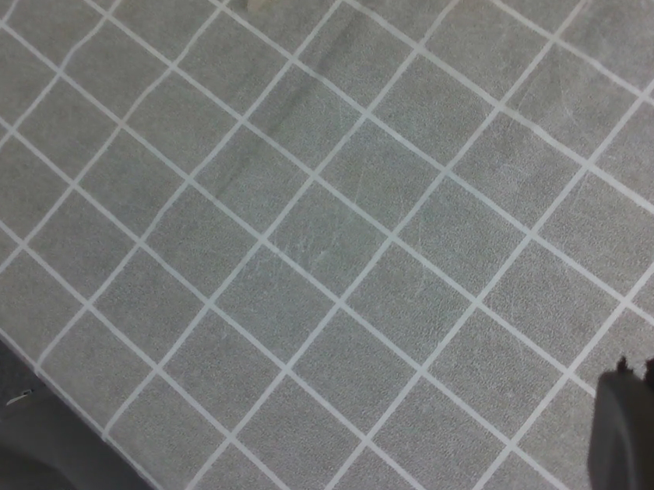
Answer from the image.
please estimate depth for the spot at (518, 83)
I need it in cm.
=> Maybe 32.8 cm.
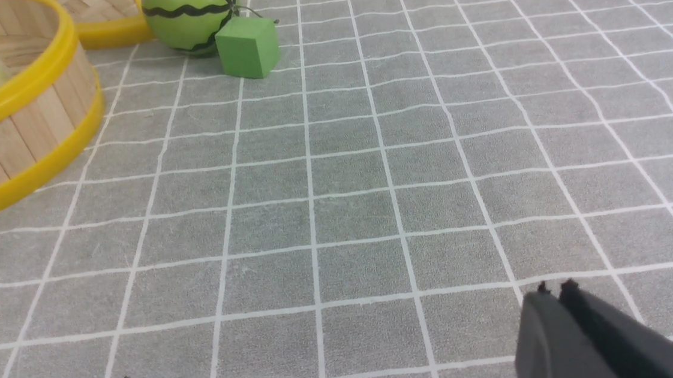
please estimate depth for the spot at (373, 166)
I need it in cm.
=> Maybe 34.4 cm.
